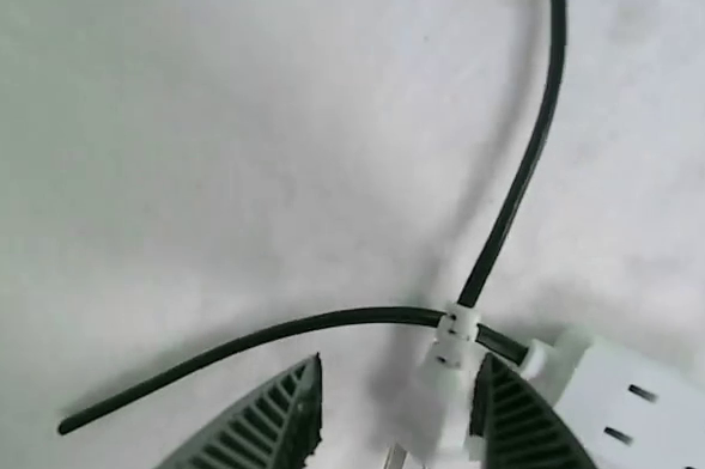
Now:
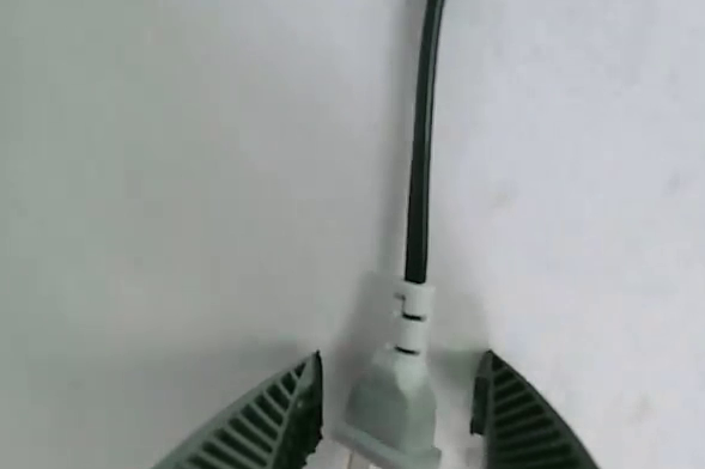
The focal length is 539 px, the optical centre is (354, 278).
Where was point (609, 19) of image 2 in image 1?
out of view
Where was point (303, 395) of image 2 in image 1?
on the gripper
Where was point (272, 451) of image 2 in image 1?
on the gripper
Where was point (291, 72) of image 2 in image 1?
out of view
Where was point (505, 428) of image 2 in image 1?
on the gripper
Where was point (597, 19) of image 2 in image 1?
out of view
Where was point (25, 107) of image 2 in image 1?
out of view
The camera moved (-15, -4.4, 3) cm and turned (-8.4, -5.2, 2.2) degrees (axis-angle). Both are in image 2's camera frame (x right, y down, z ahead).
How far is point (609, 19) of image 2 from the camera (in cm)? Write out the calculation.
Same point in image 1: out of view, so can't triangulate
Depth ~ 10.9 cm
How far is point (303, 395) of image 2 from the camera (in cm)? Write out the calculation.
Same point in image 1: it moves with the camera, so can't triangulate
Depth ~ 10.8 cm
